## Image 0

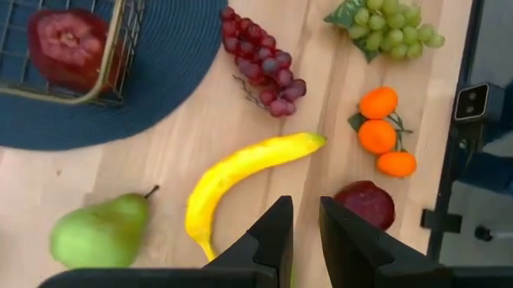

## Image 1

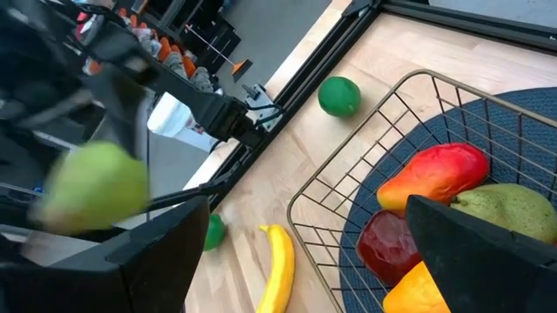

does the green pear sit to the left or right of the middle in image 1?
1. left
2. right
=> 2
